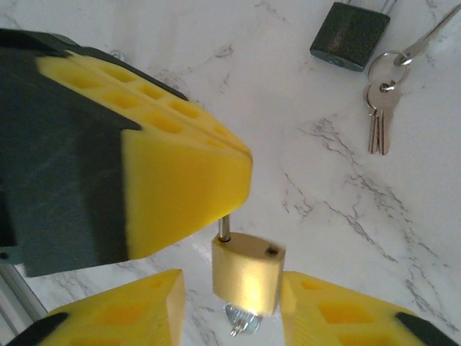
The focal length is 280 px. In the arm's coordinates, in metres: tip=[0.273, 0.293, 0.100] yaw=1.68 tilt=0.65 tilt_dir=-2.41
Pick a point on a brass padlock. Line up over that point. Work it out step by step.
Brass padlock: at (248, 270)
Where the gripper would land: (232, 284)
Offset right in the picture ≈ 0.007 m
Offset up in the picture ≈ 0.005 m
Picture right, in the arm's axes = (cos(yaw), sin(yaw)) = (cos(1.68), sin(1.68)) = (-0.109, 0.994)
Picture up, in the arm's axes = (-sin(yaw), cos(yaw)) = (-0.994, -0.109)
Move = offset right * picture right + offset up * picture up = 0.007 * (-0.109, 0.994) + 0.005 * (-0.994, -0.109) = (-0.006, 0.006) m
Target = tip + move = (0.273, 0.293) + (-0.006, 0.006) = (0.267, 0.299) m
Length of the move = sqrt((-0.006)^2 + 0.006^2) = 0.008 m
Lined up already (within 0.02 m)? 0.008 < 0.02, so yes
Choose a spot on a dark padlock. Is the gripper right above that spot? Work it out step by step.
Dark padlock: at (351, 34)
Where the gripper would land: (232, 284)
Offset right in the picture ≈ 0.039 m
Offset up in the picture ≈ 0.114 m
Picture right, in the arm's axes = (cos(yaw), sin(yaw)) = (cos(1.68), sin(1.68)) = (-0.109, 0.994)
Picture up, in the arm's axes = (-sin(yaw), cos(yaw)) = (-0.994, -0.109)
Move = offset right * picture right + offset up * picture up = 0.039 * (-0.109, 0.994) + 0.114 * (-0.994, -0.109) = (-0.118, 0.026) m
Target = tip + move = (0.273, 0.293) + (-0.118, 0.026) = (0.155, 0.319) m
Length of the move = sqrt((-0.118)^2 + 0.026^2) = 0.121 m
Lined up (within 0.02 m)? 0.121 >= 0.02, so no
